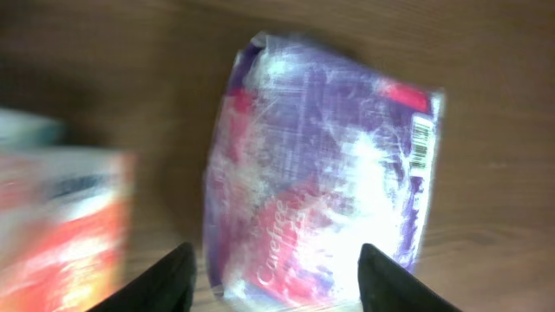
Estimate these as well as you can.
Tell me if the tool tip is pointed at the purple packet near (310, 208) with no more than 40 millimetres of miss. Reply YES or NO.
YES
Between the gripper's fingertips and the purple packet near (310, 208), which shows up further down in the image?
the gripper's fingertips
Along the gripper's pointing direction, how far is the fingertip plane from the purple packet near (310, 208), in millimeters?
about 31 millimetres
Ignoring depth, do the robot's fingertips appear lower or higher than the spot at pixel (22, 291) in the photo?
higher
